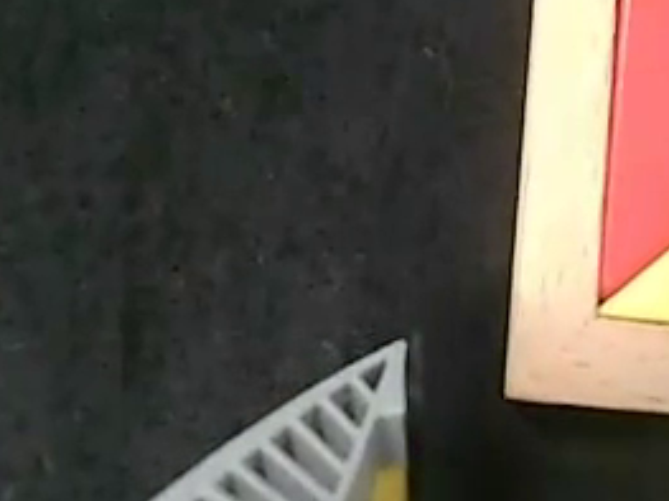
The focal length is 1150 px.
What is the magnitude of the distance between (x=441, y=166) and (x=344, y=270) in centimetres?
1.7

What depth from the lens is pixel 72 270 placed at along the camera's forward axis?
0.468 ft

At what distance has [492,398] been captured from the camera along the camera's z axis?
0.137m

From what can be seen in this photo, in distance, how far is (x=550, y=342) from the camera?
13.4cm

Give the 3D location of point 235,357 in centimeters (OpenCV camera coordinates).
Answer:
(-1.2, 1.3, 14.0)

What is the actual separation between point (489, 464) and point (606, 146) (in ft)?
0.131

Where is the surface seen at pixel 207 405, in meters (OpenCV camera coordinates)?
(-0.015, 0.018, 0.140)

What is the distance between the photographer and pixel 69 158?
0.143 meters

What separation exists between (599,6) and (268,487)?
69 mm

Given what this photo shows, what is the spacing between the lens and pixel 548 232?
0.441 ft

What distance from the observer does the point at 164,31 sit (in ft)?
0.470

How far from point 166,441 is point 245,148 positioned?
3.5 cm

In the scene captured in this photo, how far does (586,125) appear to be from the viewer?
5.31 inches

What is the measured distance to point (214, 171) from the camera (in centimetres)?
14.2

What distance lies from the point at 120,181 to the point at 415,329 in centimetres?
3.9

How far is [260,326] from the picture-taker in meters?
0.140

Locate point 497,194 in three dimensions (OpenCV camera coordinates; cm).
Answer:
(2.0, -0.7, 13.8)
